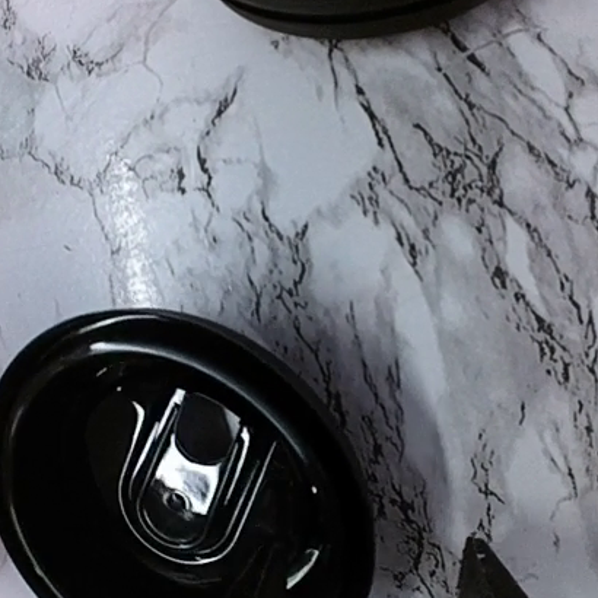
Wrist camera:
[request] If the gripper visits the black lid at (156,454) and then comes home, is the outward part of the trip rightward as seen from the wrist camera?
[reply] no
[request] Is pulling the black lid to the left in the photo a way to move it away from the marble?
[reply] yes
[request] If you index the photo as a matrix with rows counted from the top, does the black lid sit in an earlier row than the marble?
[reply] no
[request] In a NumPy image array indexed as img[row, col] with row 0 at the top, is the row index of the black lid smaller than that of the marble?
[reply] no
